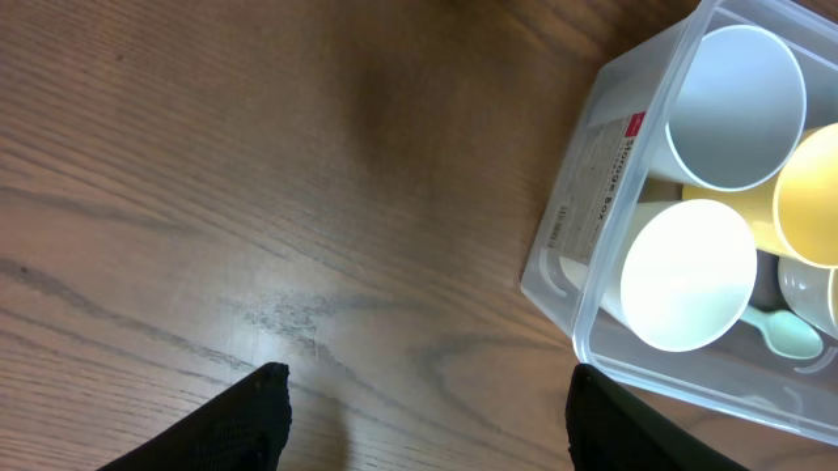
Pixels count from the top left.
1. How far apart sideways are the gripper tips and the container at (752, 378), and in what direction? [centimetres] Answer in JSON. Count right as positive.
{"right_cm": 25.9}
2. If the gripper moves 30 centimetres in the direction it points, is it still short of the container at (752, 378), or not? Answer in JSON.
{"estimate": false}
